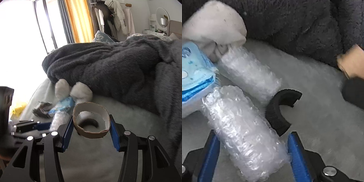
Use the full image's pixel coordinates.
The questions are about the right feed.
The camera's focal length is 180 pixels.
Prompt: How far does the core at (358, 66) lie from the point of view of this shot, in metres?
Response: Maybe 0.104 m.

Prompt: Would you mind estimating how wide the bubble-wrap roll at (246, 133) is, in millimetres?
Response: I'd estimate 30 mm.

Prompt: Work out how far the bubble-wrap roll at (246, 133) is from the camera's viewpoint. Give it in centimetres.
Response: Depth: 10.2 cm.

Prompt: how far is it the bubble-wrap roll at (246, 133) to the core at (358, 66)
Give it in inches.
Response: roughly 3.2 in

